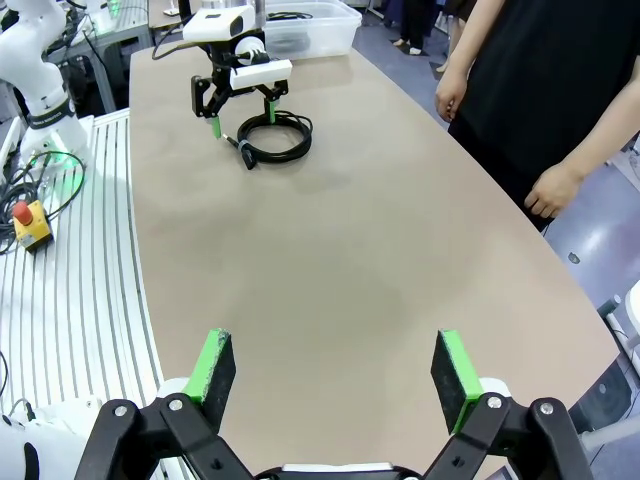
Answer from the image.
Q: Quick one: pixel (x=448, y=109) or pixel (x=286, y=245), which is farther out from the camera?
Options: pixel (x=448, y=109) | pixel (x=286, y=245)
A: pixel (x=448, y=109)
Q: Estimate the distance between the camera and pixel (x=418, y=248).
Options: 19.5 inches | 37.1 inches | 10.2 inches
A: 19.5 inches
Q: How far back from the lens is pixel (x=551, y=243)?
Options: 69.8 inches | 114.3 inches
A: 69.8 inches
Q: What's the distance to pixel (x=508, y=224) from the camera position?
Options: 32.0 inches | 21.3 inches
A: 21.3 inches
Q: I wonder if pixel (x=444, y=65) is further away from the camera than pixel (x=70, y=157).
Options: Yes | No
A: Yes
